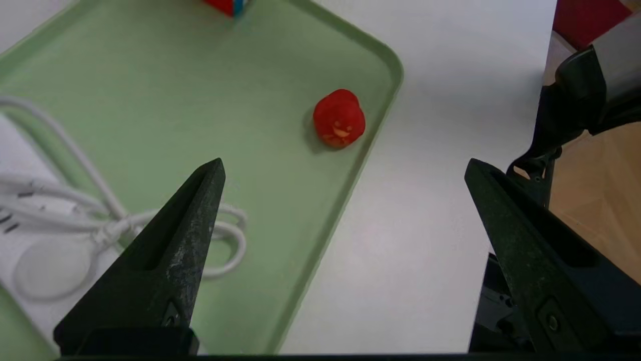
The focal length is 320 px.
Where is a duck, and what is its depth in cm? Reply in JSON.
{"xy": [339, 119], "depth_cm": 26.4}
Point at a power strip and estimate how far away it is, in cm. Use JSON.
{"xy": [28, 222], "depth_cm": 18.0}
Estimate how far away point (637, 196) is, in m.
1.549
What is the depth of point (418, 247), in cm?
27.6
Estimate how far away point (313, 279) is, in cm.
24.3
